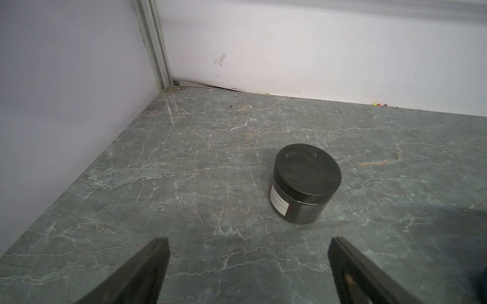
Query: how far the black jar at pixel 306,181 from gripper fingers
(in inches)
Result: approximately 3.8 inches
